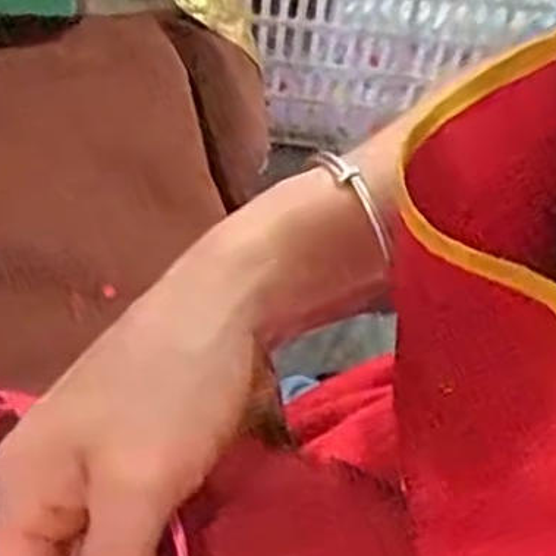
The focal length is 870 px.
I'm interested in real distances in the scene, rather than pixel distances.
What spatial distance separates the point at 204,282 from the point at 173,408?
0.037 meters

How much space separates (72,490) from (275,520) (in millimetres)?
83

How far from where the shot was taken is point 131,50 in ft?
1.497

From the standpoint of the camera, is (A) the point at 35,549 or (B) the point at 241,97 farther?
(B) the point at 241,97

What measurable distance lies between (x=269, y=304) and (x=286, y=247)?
20 millimetres

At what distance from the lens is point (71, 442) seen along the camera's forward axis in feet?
0.757

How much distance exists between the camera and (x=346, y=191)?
28.0cm

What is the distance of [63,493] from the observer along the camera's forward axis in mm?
230

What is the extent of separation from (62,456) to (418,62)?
2.904 ft

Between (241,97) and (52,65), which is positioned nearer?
(52,65)

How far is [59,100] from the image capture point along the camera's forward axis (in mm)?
453

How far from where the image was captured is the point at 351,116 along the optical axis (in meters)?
1.111

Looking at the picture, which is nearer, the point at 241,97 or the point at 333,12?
the point at 241,97

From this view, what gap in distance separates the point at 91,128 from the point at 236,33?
99 mm

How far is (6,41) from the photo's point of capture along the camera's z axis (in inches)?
16.92

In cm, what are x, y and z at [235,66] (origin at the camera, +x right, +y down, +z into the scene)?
(-2.5, -12.2, 50.3)

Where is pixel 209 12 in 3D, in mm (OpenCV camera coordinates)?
(-38, -146, 481)

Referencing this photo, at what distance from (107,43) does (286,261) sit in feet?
0.779

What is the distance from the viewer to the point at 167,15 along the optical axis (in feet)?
1.531

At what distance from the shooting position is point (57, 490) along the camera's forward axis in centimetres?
23.0

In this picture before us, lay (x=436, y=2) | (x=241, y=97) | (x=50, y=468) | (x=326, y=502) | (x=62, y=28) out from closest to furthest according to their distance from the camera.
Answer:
(x=50, y=468) < (x=326, y=502) < (x=62, y=28) < (x=241, y=97) < (x=436, y=2)

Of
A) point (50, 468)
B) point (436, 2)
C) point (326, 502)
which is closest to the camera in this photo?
point (50, 468)

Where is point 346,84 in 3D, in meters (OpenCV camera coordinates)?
(0.083, -0.235, 1.070)
